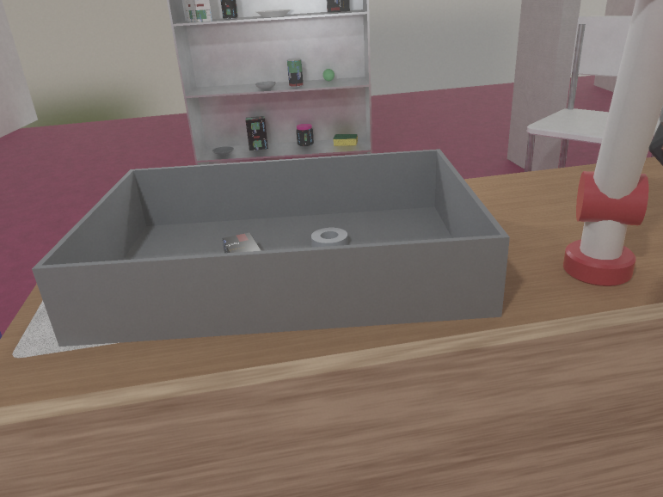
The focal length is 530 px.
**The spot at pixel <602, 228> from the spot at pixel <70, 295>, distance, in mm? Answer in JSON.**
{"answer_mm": 730}

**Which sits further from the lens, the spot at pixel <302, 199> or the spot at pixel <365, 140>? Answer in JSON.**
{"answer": "spot at pixel <365, 140>"}

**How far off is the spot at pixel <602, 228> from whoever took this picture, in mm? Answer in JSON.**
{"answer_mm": 751}

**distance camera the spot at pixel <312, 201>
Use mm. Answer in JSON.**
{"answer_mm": 1050}

